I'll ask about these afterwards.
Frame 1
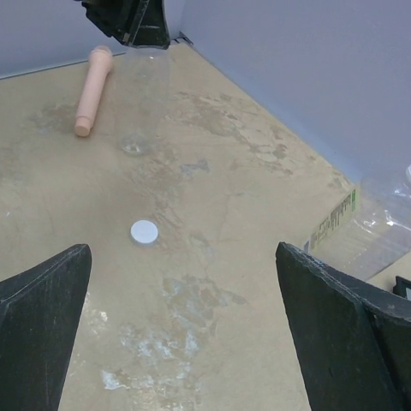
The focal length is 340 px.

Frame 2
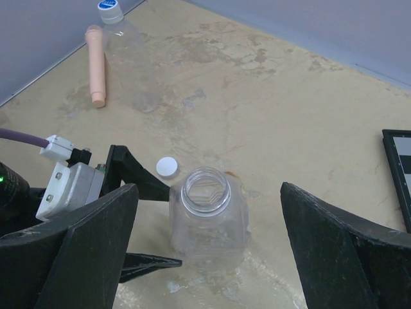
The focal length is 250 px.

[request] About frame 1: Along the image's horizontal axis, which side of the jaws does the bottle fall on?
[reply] Right.
